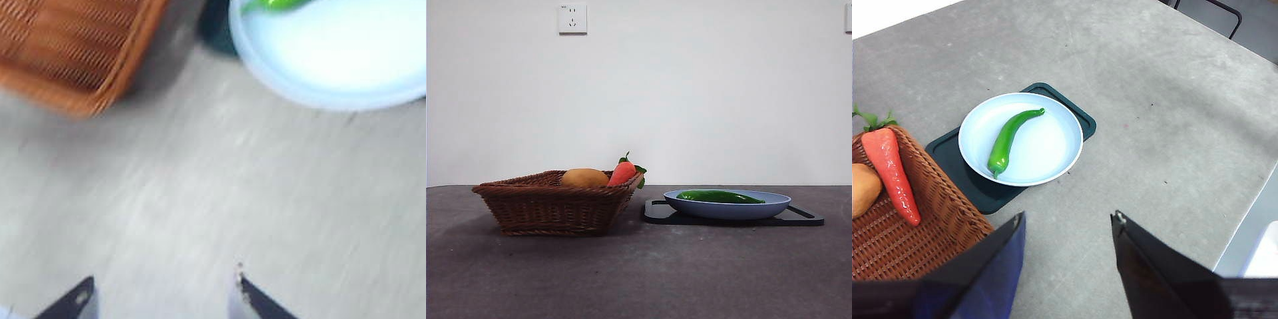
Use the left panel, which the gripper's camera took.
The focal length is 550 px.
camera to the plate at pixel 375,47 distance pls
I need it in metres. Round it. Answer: 0.43 m
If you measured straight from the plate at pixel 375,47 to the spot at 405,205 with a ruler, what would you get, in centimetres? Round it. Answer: 12 cm
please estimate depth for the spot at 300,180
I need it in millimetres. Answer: 422 mm
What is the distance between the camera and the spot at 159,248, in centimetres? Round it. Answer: 44 cm
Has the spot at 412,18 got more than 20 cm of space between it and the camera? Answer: yes
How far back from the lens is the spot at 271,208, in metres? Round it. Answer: 0.42 m
